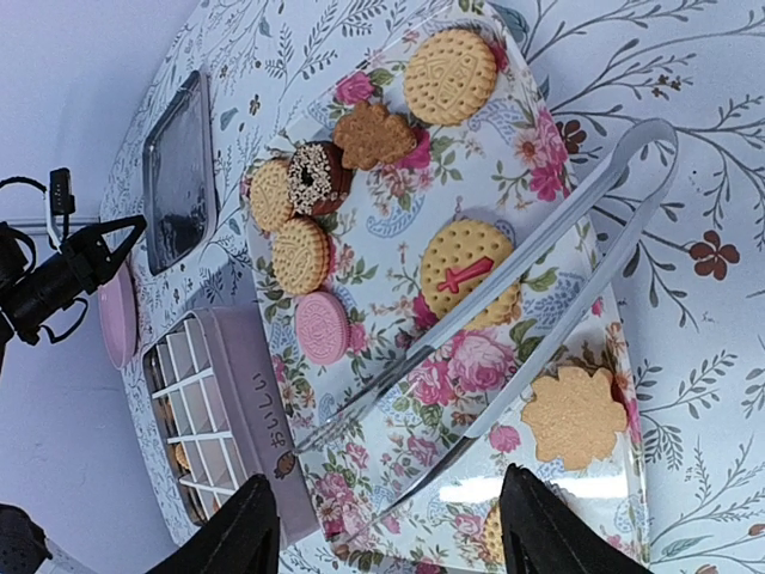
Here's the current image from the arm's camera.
Were the photo reflected across its vertical midline, where would the box at (226, 395) end up, left or right?
Answer: Right.
For the part of the box at (226, 395) to be deleted by the crop, which half of the frame should be trimmed off, left or right?
Answer: Left.
